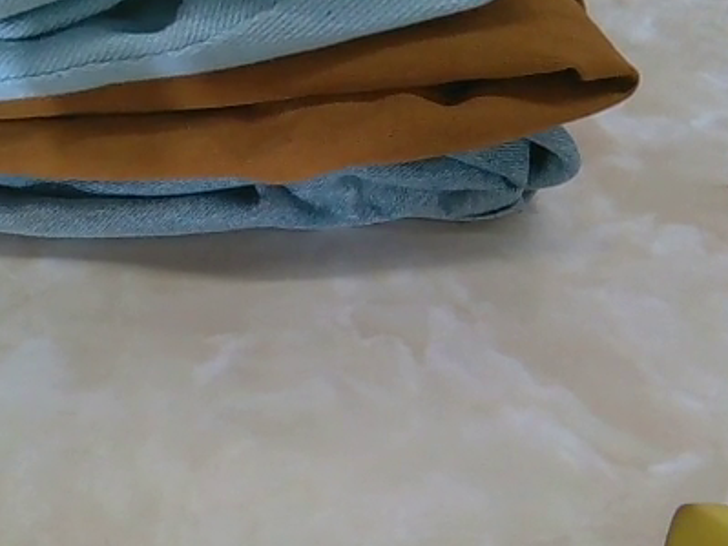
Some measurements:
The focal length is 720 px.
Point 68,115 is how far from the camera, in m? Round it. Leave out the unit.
0.17
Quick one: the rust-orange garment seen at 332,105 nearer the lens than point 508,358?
yes
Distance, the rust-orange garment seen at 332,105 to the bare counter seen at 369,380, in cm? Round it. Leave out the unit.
7
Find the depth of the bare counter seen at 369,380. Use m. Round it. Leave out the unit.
0.19
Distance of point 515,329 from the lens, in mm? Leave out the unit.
208
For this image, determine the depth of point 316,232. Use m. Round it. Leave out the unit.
0.22
